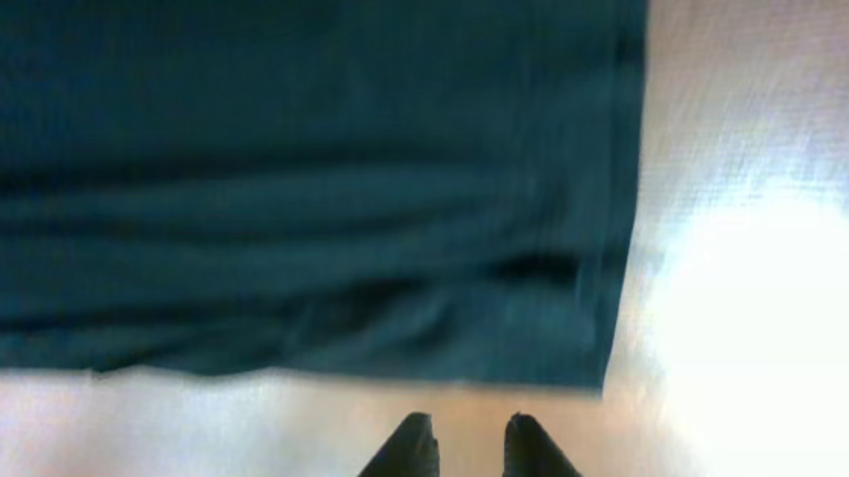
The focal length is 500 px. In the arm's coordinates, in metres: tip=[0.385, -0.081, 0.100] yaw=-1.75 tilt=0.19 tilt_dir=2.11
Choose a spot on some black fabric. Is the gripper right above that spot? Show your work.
Black fabric: at (311, 167)
Where the gripper would land: (510, 204)
Gap right in the picture ≈ -0.077 m
Gap up in the picture ≈ 0.009 m
Picture right, in the arm's axes = (cos(yaw), sin(yaw)) = (cos(-1.75), sin(-1.75)) = (-0.178, -0.984)
Picture up, in the arm's axes = (-sin(yaw), cos(yaw)) = (0.984, -0.178)
Move = gap right × picture right + gap up × picture up = -0.077 × (-0.178, -0.984) + 0.009 × (0.984, -0.178) = (0.023, 0.074) m
New position = tip + move = (0.385, -0.081) + (0.023, 0.074) = (0.408, -0.007) m
Distance to move = √(0.023² + 0.074²) = 0.077 m
Lined up (within 0.02 m)? 0.077 ≥ 0.02, so no
